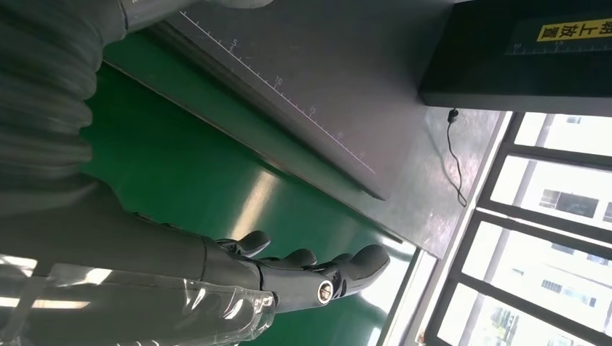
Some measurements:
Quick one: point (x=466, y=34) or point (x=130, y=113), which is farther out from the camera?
Comparing point (x=466, y=34) and point (x=130, y=113), the more distant object is point (x=466, y=34).

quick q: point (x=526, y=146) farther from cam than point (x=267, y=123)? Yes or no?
Yes.

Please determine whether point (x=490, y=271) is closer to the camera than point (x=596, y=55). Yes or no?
No.

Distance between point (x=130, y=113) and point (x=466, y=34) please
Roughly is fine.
From point (x=130, y=113) to point (x=466, y=34) it is 0.42 m.

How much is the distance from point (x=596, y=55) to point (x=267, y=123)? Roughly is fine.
The distance of point (x=596, y=55) from point (x=267, y=123) is about 0.34 m.

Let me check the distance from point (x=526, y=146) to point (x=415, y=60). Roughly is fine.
The direct distance between point (x=526, y=146) and point (x=415, y=60) works out to 2.62 m.

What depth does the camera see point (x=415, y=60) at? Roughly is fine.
Point (x=415, y=60) appears at a camera distance of 0.41 m.

